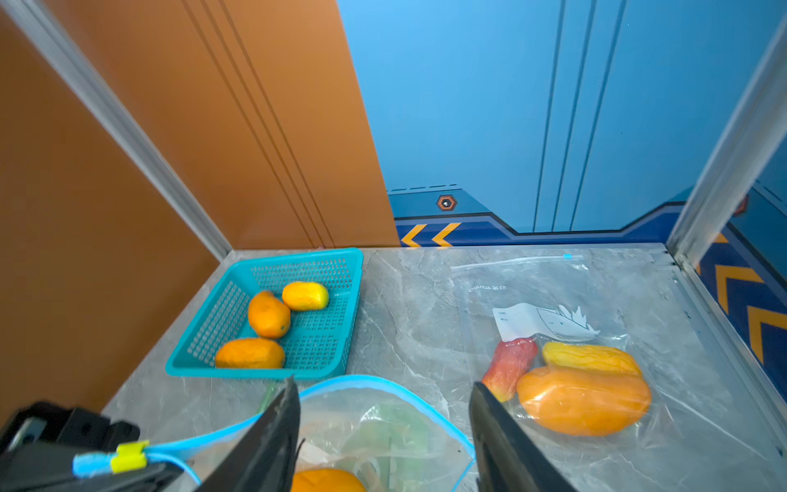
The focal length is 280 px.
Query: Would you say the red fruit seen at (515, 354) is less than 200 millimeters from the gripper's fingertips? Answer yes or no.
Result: No.
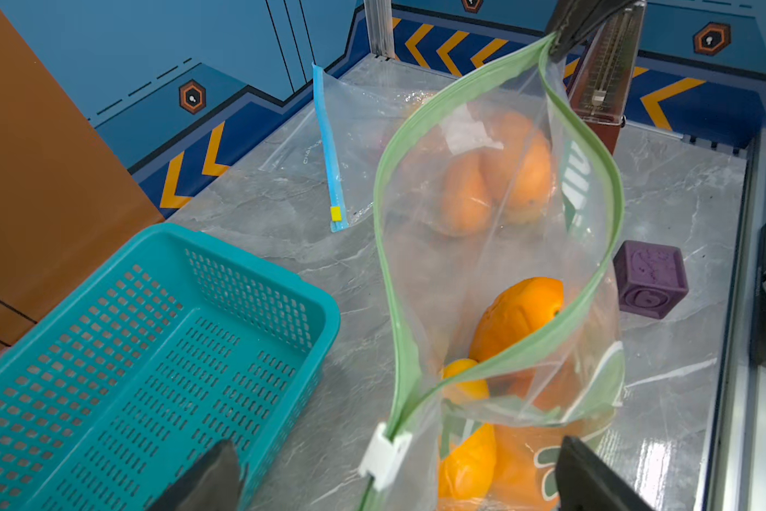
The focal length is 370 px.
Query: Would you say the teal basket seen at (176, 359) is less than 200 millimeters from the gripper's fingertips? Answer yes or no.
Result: No.
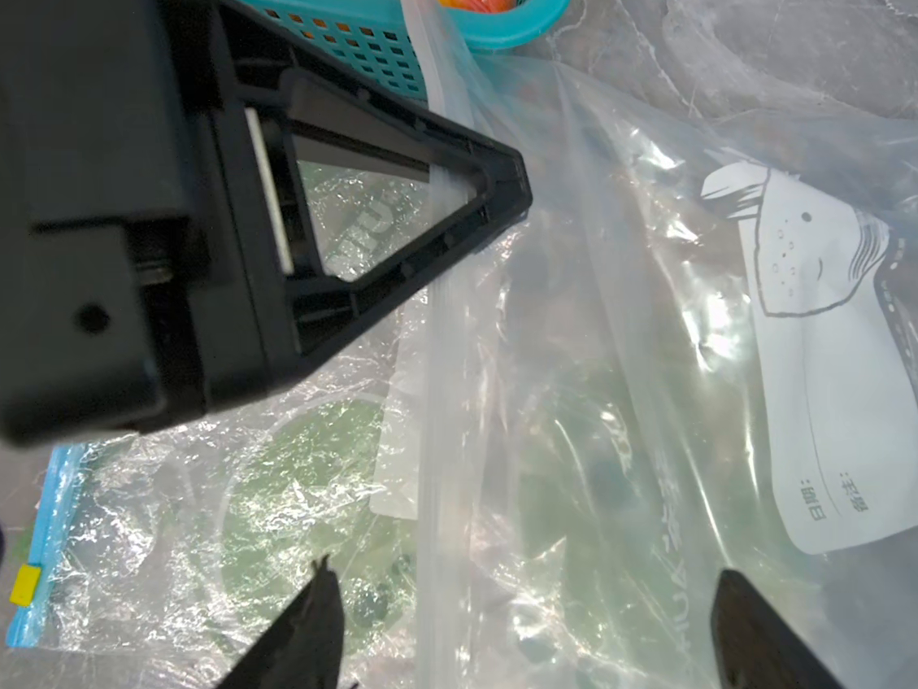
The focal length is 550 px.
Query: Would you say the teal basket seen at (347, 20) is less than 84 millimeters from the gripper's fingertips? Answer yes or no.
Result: No.
